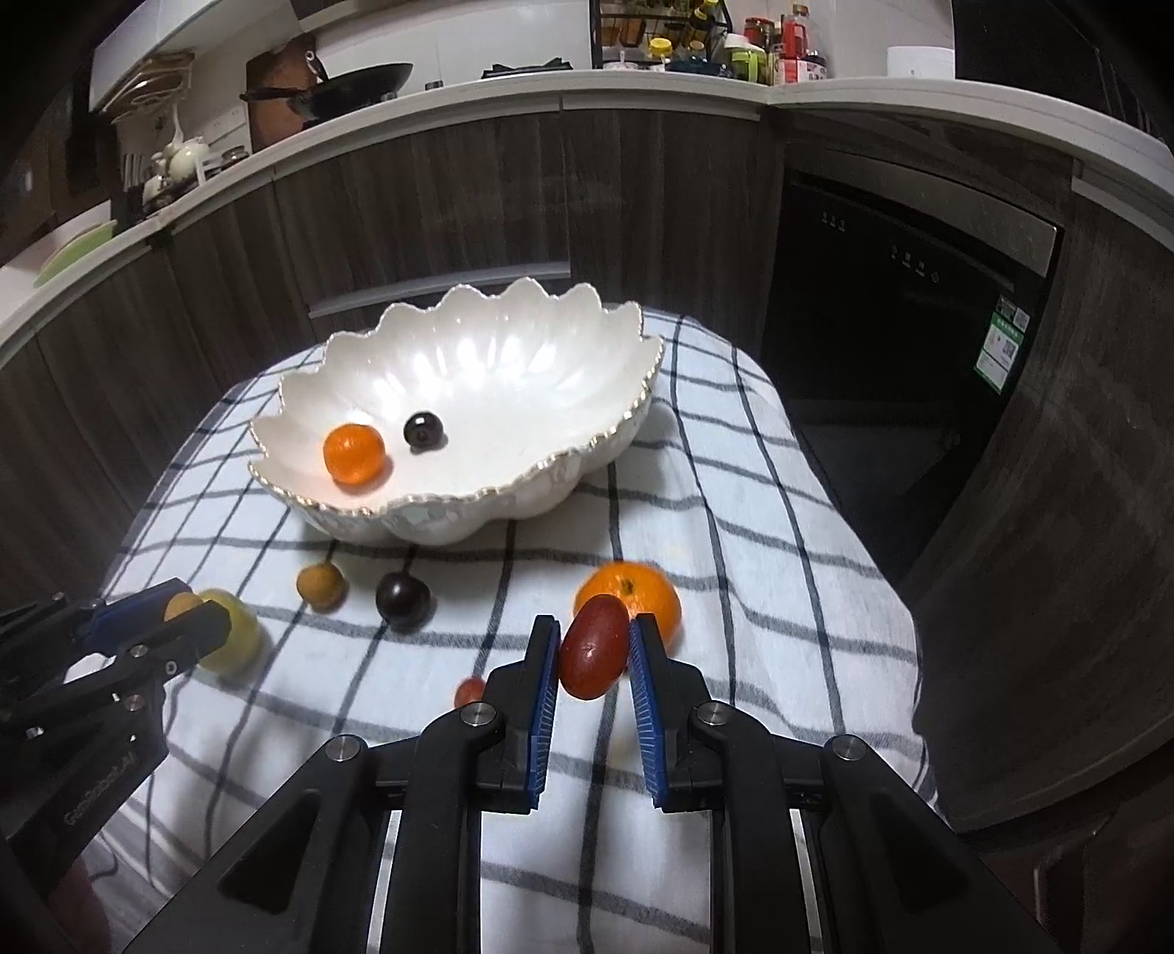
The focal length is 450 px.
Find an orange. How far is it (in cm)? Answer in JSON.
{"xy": [643, 591], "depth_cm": 18.0}
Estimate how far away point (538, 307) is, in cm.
36.0
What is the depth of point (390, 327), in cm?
35.1
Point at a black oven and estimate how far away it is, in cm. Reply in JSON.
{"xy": [903, 294], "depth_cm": 39.8}
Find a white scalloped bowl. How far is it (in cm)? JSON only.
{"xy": [573, 470], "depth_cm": 20.6}
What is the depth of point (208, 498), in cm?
28.4
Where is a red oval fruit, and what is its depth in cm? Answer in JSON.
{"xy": [593, 655], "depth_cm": 10.3}
